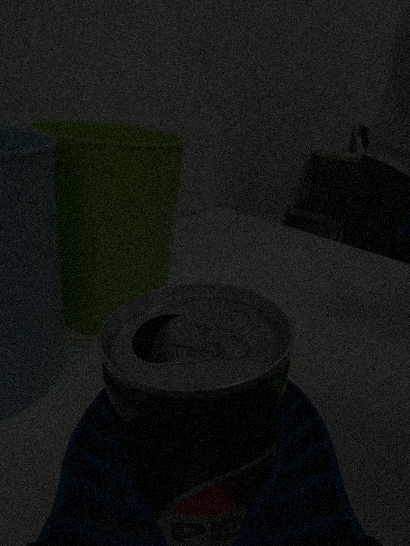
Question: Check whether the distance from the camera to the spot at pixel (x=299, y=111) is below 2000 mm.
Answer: Yep.

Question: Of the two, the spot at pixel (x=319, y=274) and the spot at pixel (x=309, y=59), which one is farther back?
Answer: The spot at pixel (x=309, y=59).

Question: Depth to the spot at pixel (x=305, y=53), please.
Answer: 1037 mm.

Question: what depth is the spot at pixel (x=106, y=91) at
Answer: 515 mm.

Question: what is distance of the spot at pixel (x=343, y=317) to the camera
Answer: 505 mm.

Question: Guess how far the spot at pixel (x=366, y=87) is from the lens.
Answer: 1780 mm.

